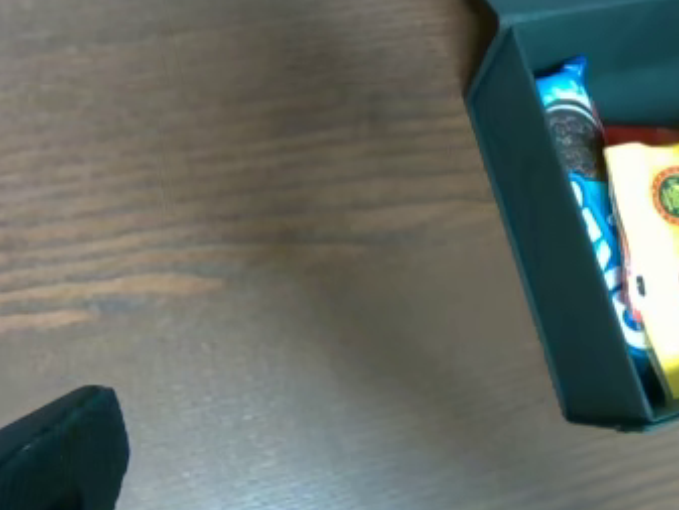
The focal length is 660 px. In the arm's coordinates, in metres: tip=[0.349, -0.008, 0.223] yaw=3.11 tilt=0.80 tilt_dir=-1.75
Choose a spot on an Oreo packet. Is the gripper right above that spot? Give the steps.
Oreo packet: at (573, 121)
Going straight down, the gripper lands at: (341, 418)
Offset right in the image: about 0.105 m
Offset up in the image: about 0.139 m
Image right, in the arm's axes = (cos(yaw), sin(yaw)) = (cos(3.11), sin(3.11)) = (-1.000, 0.032)
Image up, in the arm's axes = (-sin(yaw), cos(yaw)) = (-0.032, -1.000)
Move = offset right * image right + offset up * image up = 0.105 * (-1.000, 0.032) + 0.139 * (-0.032, -1.000) = (-0.109, -0.136) m
Goal = tip + move = (0.349, -0.008) + (-0.109, -0.136) = (0.240, -0.144) m
Distance to move = sqrt((-0.109)^2 + (-0.136)^2) = 0.174 m
Lined up (within 0.02 m)? 0.174 >= 0.02, so no
